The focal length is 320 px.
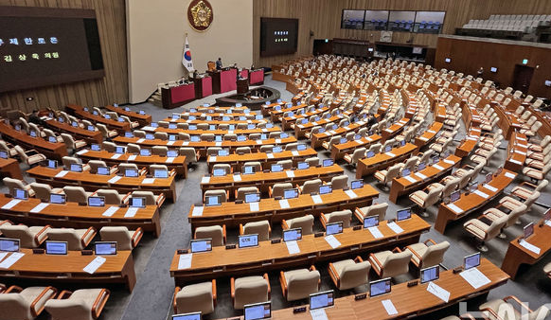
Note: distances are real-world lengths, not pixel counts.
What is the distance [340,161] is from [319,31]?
25.1 meters

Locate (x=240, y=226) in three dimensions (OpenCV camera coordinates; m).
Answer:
(-0.70, 1.36, 6.45)

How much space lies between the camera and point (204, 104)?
1892 cm

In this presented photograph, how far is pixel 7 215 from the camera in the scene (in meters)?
6.85

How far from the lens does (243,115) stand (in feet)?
50.2

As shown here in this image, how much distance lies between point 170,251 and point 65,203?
8.67 feet

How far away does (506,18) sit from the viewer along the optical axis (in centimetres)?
2241

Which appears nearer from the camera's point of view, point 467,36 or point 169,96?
point 169,96

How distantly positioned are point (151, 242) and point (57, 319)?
2466 millimetres

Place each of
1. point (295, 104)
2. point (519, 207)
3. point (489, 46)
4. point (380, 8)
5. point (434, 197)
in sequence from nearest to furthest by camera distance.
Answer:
point (519, 207)
point (434, 197)
point (295, 104)
point (489, 46)
point (380, 8)

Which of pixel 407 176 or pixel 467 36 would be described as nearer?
pixel 407 176

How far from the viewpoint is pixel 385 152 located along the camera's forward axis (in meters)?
10.5

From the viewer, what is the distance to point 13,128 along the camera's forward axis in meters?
12.8

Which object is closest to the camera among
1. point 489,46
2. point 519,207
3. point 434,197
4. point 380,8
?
point 519,207

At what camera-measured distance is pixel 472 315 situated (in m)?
4.58

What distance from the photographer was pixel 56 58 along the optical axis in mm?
14510

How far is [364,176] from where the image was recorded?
10121mm

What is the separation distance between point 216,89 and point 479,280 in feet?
59.6

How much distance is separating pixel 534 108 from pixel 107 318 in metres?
19.0

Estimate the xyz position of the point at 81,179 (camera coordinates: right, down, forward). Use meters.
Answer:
(-4.90, 0.49, 8.10)

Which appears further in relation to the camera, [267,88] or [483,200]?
[267,88]

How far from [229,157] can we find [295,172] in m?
2.21

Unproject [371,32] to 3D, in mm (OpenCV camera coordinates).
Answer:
(9402, -12434, 30727)
